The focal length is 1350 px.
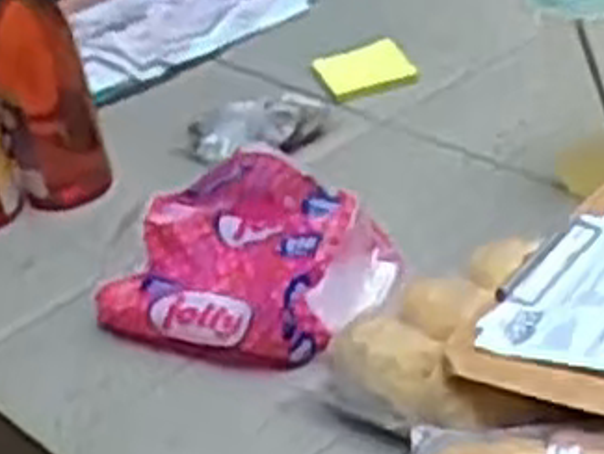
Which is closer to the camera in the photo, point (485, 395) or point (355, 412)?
point (485, 395)

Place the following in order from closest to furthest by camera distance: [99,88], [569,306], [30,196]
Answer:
[569,306] → [30,196] → [99,88]

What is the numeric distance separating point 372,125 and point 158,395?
0.35 meters

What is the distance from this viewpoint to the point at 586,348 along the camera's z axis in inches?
27.69

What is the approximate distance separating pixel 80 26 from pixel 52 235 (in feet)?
1.18

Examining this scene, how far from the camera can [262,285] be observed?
2.779ft

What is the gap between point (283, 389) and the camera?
2.693 feet

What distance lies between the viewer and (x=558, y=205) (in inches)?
38.90

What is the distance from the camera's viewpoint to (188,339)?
86.6 cm

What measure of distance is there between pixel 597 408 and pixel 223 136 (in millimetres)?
434

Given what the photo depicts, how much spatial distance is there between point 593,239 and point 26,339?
0.38 m

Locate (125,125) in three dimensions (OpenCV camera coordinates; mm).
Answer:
(-149, -86, 1161)

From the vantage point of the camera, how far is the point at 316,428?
0.79 m

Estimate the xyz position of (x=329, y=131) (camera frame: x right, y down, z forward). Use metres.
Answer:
(0.023, -0.077, 1.093)

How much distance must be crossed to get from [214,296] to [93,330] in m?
0.09

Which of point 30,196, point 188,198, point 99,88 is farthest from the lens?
point 99,88

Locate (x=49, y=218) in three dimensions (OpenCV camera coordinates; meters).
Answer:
(-0.192, -0.006, 1.047)

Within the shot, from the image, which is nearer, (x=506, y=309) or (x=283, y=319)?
(x=506, y=309)

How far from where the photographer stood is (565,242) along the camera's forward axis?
807 mm

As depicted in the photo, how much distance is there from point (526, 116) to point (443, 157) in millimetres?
73

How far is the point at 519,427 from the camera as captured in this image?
2.248 feet

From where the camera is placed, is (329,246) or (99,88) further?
(99,88)

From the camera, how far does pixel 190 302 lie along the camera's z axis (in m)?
0.86
